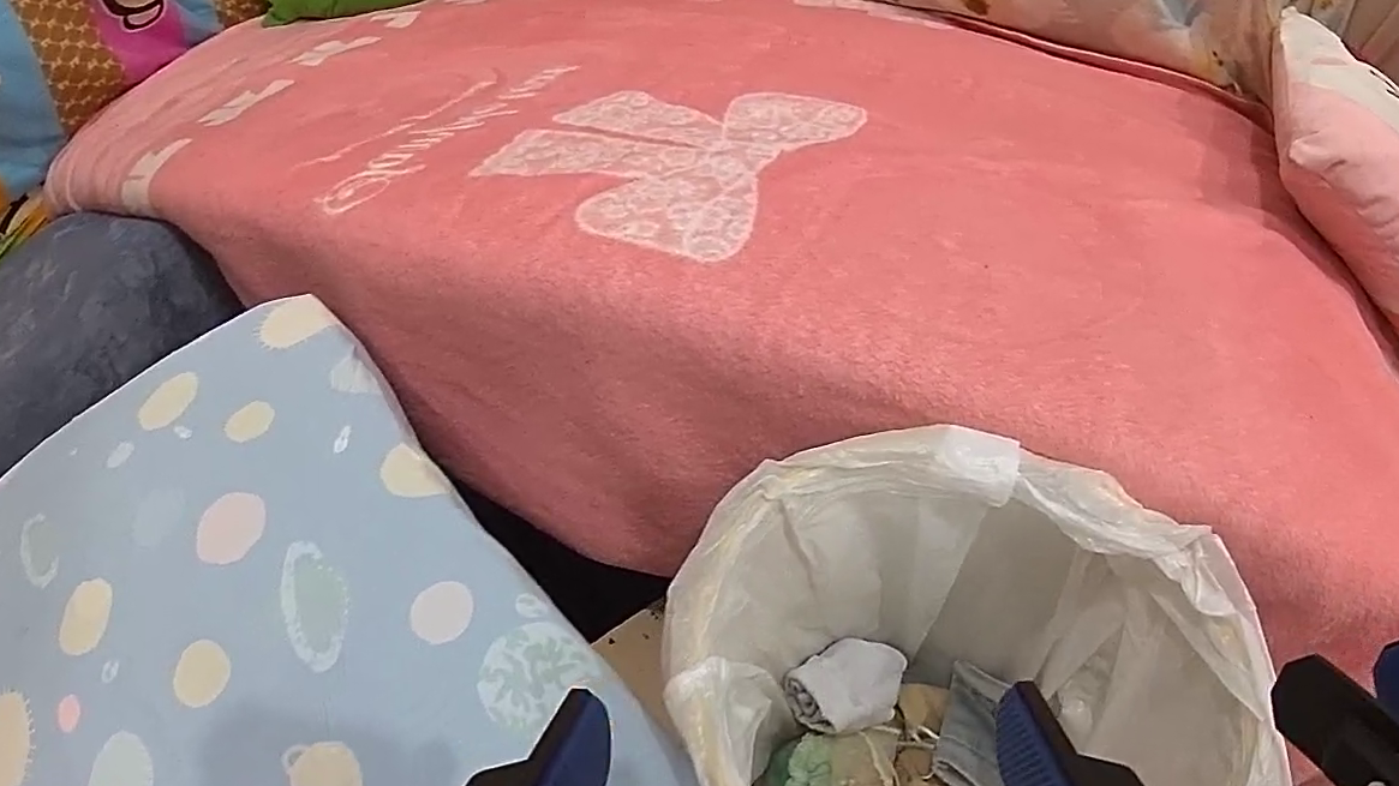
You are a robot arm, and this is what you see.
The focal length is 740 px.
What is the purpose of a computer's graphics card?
A graphics card processes and renders images for output to a display.

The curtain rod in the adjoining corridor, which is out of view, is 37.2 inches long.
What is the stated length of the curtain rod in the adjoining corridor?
37.2 inches

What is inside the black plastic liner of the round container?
The liner is white; it holds fabric items.

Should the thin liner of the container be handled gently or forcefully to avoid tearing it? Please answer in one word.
Gently

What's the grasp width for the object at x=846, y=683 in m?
0.075

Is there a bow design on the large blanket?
Yes, the blanket bears a bow design.

